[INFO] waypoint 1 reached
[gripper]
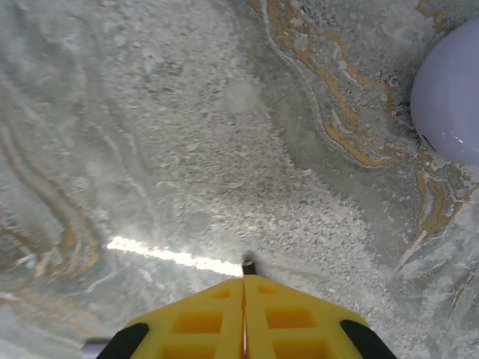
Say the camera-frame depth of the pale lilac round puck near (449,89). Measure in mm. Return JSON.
{"result_mm": 93}

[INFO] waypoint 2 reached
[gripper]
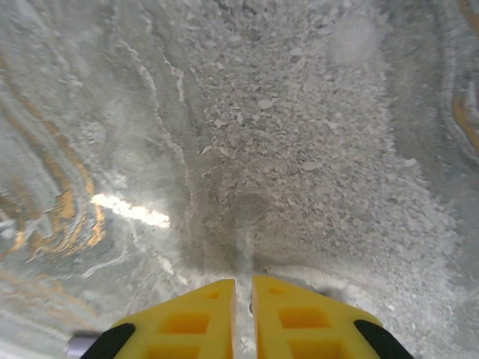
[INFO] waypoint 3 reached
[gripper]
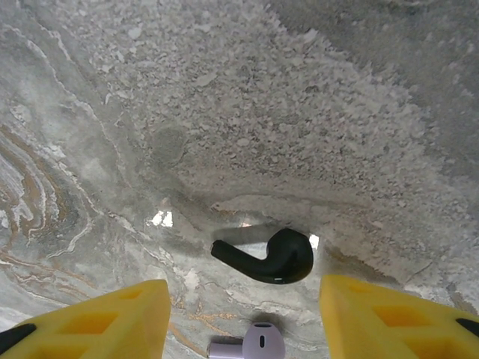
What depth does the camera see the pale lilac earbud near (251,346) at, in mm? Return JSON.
{"result_mm": 110}

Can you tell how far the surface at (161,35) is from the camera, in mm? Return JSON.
{"result_mm": 79}

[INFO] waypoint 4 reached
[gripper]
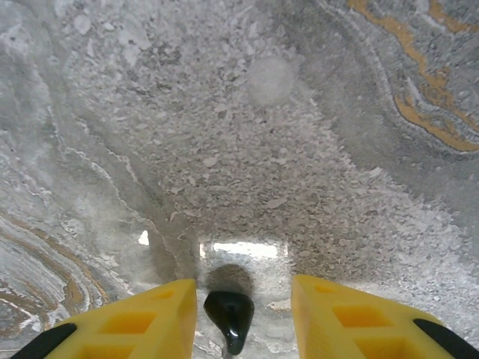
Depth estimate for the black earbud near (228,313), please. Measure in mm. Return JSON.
{"result_mm": 93}

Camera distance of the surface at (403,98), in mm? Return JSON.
{"result_mm": 76}

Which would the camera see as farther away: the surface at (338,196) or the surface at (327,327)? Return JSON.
{"result": "surface at (338,196)"}

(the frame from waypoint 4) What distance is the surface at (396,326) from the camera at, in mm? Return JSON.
{"result_mm": 60}

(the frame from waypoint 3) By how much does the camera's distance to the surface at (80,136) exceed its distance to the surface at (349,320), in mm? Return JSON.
{"result_mm": 25}

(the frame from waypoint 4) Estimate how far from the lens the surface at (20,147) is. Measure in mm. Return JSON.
{"result_mm": 82}

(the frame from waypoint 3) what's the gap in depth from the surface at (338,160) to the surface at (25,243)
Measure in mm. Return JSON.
{"result_mm": 32}

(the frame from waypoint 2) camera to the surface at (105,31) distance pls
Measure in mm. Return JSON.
{"result_mm": 72}

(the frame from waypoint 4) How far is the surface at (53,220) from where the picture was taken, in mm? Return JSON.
{"result_mm": 90}

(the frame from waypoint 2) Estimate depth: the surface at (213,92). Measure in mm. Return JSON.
{"result_mm": 78}

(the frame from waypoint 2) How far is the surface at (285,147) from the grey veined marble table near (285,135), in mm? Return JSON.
{"result_mm": 4}

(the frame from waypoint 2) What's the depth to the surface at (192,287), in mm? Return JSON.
{"result_mm": 104}

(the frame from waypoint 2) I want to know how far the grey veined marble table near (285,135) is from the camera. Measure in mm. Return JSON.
{"result_mm": 83}

